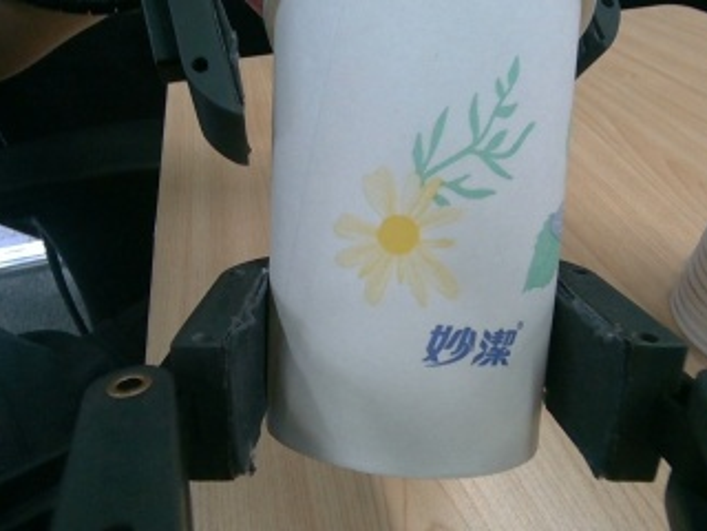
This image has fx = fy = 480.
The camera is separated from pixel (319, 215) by 0.074 m.
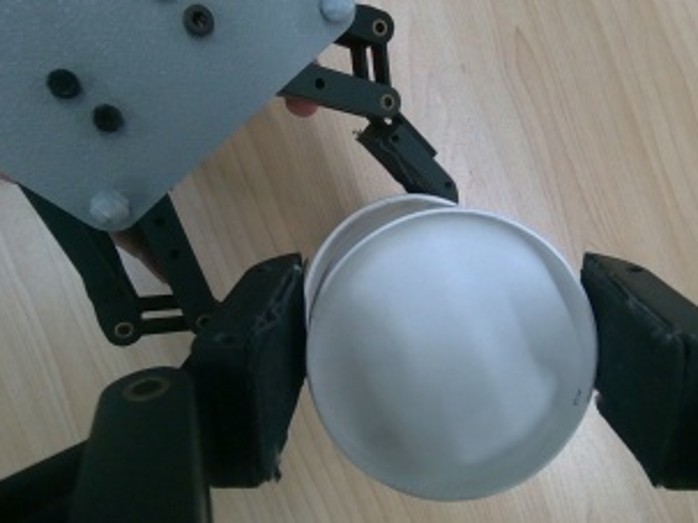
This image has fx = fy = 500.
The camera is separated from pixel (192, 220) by 0.278 m.
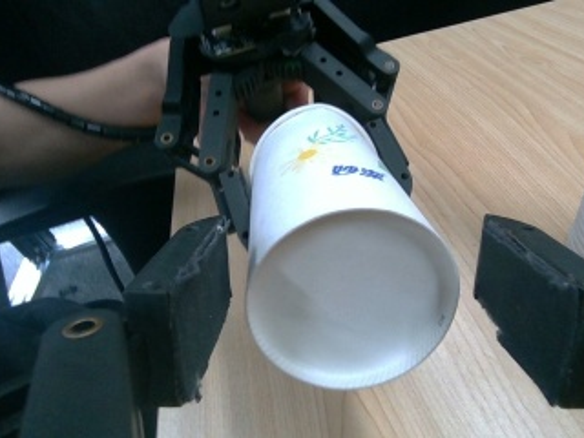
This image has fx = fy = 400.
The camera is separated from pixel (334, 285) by 0.097 m.
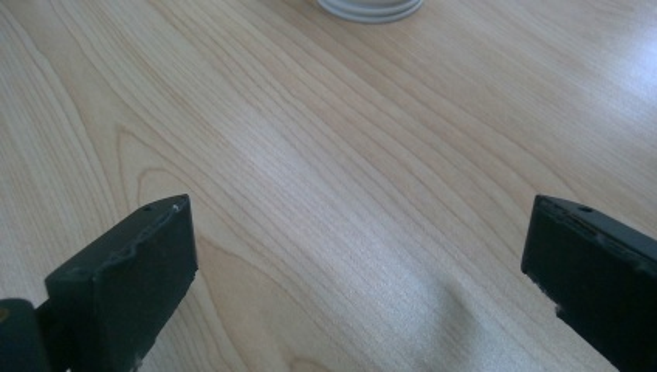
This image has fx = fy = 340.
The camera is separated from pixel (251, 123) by 0.159 m.
